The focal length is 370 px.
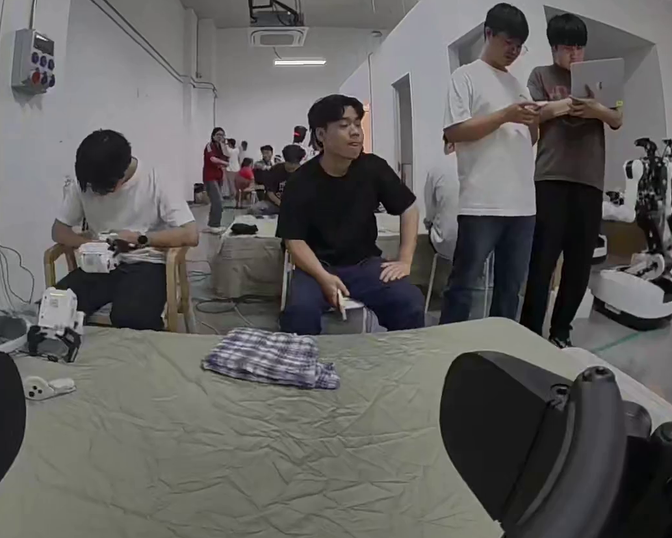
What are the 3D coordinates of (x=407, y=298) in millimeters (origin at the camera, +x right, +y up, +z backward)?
(264, -113, -1381)

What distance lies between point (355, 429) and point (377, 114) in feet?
21.190

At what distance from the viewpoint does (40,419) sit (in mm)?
572

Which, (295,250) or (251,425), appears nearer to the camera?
(251,425)

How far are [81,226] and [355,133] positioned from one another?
3.917ft

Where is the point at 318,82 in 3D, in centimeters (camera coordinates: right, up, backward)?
(-26.0, 441.1, -813.3)

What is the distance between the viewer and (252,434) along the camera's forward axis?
0.704 m

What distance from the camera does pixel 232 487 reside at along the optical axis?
557 mm

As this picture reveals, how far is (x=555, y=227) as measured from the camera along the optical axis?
1.694 m

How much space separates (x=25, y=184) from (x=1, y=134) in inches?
14.69

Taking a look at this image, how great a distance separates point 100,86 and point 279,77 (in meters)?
5.117

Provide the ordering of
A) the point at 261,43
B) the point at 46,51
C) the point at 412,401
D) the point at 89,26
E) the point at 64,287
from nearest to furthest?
the point at 412,401 < the point at 64,287 < the point at 46,51 < the point at 89,26 < the point at 261,43

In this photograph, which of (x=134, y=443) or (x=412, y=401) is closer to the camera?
(x=134, y=443)

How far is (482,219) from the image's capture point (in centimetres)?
155.6

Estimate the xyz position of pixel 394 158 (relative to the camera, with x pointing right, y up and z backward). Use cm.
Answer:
(99.0, 173.0, -583.5)

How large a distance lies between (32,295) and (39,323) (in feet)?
4.710

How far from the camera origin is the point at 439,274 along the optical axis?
2629 millimetres

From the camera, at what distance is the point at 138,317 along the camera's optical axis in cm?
116.9

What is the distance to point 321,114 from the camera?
1.358m

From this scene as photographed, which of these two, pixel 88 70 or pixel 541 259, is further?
pixel 88 70

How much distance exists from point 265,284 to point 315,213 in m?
1.351

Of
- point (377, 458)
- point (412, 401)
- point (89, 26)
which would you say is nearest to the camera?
point (377, 458)

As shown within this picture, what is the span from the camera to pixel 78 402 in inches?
26.26
